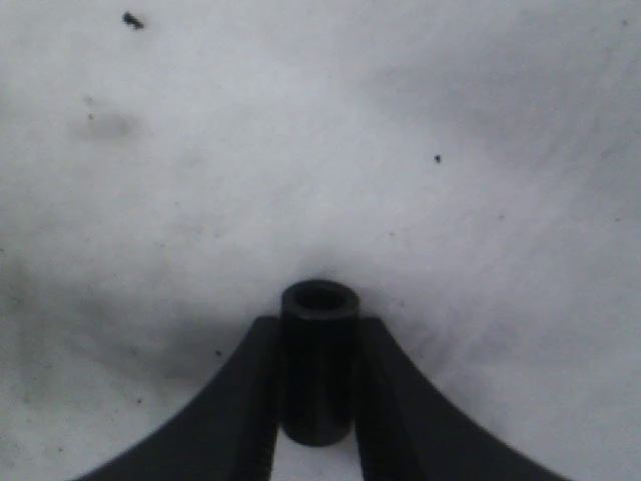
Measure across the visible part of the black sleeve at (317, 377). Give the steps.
Real size ≈ 3.7 cm
Edge pixels: (315, 446), (321, 280)
Size in pixels = √((321 − 315)² + (446 − 280)²) = 166 px
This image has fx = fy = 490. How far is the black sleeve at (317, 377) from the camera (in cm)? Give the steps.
Depth = focal length × real size ÷ size in pixels = 490 × 3.7 ÷ 166 = 10.9 cm
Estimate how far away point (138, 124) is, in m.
0.110
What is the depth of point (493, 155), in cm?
11.0
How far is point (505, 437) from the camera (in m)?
0.134
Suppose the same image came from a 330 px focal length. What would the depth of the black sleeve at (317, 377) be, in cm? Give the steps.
Depth = focal length × real size ÷ size in pixels = 330 × 3.7 ÷ 166 = 7.4 cm
